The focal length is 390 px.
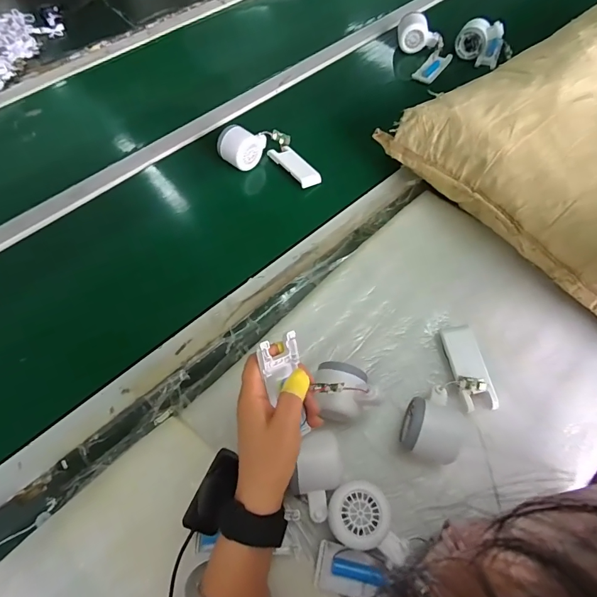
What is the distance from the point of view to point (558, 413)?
1.462 feet

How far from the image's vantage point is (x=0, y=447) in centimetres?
59.9

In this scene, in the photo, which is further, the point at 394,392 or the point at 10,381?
the point at 10,381

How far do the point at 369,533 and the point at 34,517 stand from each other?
0.35m

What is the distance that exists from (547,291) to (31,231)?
0.76 metres

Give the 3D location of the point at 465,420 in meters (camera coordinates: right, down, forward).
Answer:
(0.192, 0.140, 0.444)

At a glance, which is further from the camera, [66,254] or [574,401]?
[66,254]

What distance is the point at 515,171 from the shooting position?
47.2 cm

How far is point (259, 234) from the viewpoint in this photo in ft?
2.84

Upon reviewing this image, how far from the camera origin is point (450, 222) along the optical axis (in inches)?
22.30

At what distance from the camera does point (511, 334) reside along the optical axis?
1.555 ft

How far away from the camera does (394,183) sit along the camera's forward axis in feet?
2.06

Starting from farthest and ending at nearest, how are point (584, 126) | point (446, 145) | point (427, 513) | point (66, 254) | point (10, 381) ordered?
1. point (66, 254)
2. point (10, 381)
3. point (446, 145)
4. point (584, 126)
5. point (427, 513)

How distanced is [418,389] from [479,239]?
0.23m

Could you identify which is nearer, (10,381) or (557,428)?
(557,428)

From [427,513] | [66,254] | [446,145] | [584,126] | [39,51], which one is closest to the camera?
[427,513]

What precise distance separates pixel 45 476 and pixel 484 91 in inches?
28.14

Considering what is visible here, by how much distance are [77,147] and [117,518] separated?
66.7 centimetres

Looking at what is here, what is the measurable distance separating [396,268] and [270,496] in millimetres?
337

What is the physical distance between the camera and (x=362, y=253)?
55.7 cm

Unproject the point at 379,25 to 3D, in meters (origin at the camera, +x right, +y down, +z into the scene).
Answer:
(0.178, -0.599, 0.849)

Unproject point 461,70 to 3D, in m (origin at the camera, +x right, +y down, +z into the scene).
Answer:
(0.335, -0.468, 0.794)

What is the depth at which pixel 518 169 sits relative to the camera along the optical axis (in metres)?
0.47
